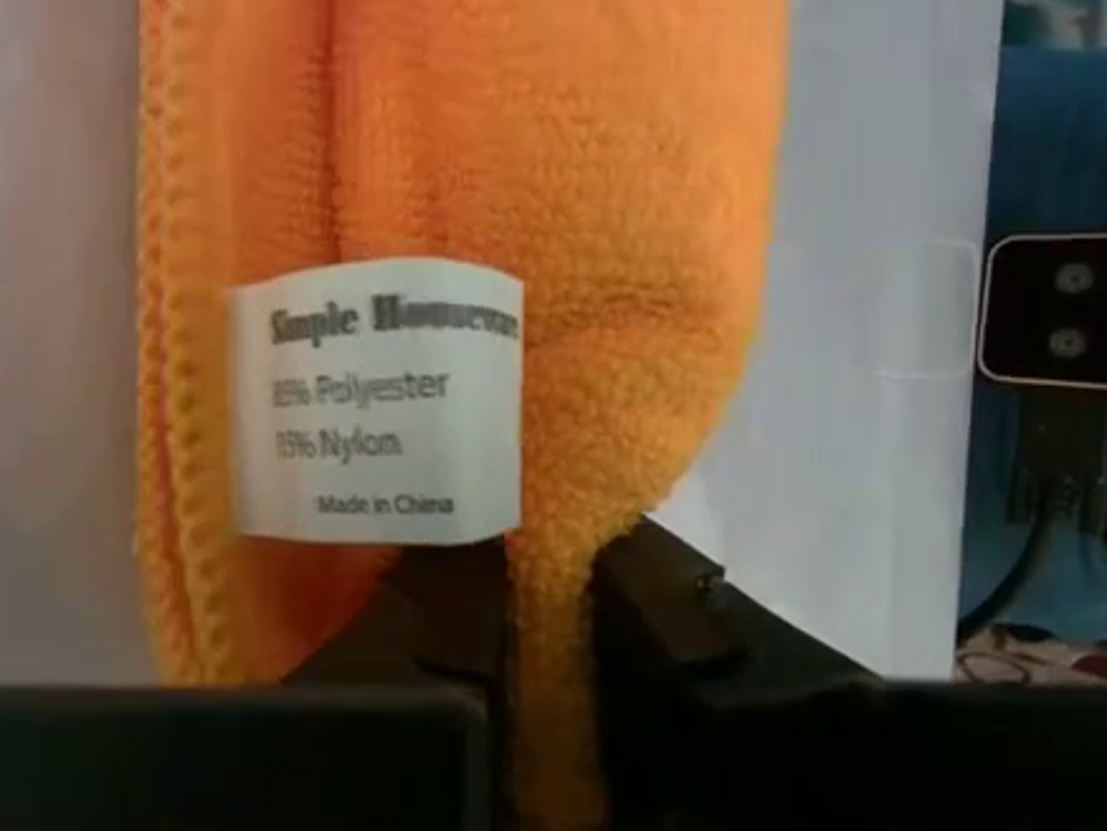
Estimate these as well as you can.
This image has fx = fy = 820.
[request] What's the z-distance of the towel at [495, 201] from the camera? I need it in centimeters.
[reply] 8.7 cm.
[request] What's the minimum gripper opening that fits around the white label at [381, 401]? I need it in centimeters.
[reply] 3.0 cm.
